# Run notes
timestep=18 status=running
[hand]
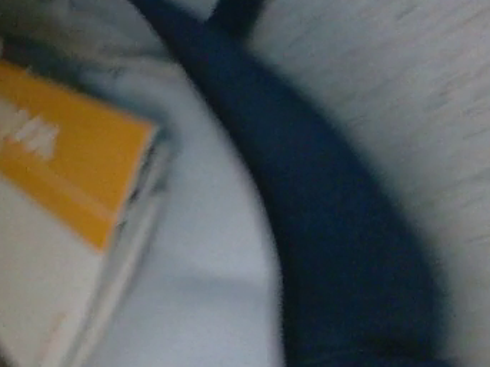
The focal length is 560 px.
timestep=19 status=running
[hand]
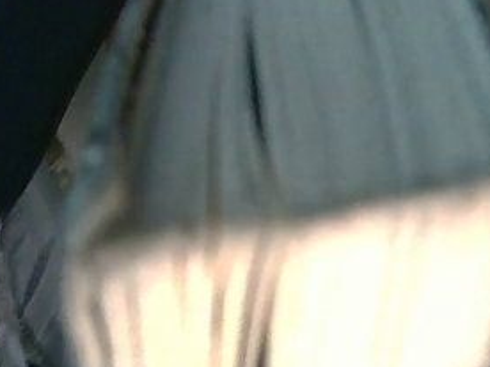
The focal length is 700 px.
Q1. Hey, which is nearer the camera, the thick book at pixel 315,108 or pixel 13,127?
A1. the thick book at pixel 315,108

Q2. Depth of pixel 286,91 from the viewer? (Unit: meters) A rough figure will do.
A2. 0.06m

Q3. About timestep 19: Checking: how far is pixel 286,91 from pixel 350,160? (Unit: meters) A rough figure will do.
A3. 0.01m

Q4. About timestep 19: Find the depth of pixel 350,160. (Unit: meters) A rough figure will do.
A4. 0.06m

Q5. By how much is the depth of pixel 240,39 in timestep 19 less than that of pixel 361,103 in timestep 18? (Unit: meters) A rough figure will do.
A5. 0.17m

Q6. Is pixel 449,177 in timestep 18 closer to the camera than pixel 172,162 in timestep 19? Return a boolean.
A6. false

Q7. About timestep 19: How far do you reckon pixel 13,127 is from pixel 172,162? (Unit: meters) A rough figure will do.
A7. 0.16m

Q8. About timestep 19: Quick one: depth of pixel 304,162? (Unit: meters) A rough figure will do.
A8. 0.06m

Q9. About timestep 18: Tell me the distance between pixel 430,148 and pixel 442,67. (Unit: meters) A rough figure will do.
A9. 0.03m

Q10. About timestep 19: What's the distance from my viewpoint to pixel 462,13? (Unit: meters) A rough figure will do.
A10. 0.06m

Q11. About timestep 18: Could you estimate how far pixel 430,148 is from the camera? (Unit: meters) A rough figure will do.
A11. 0.21m

